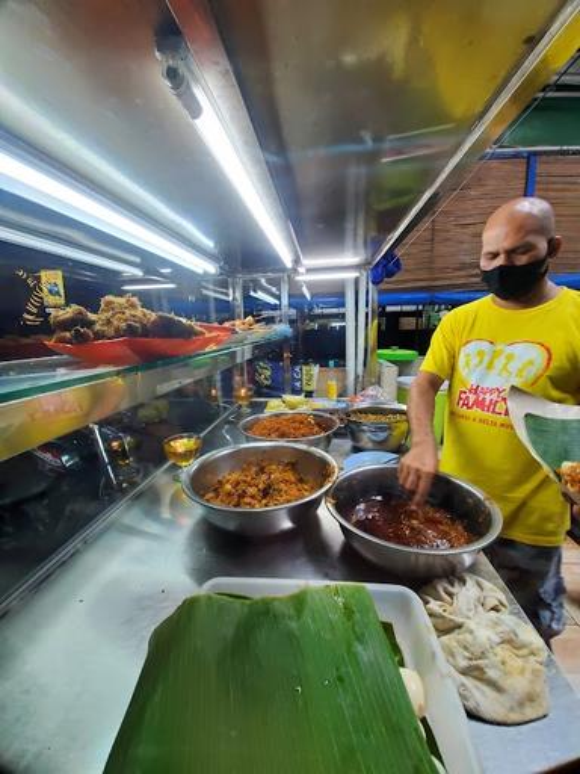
What's the biggest dimension of the shredded chicken dish near <260, 486> in centimeters? Return JSON.
Answer: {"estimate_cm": 27.5}
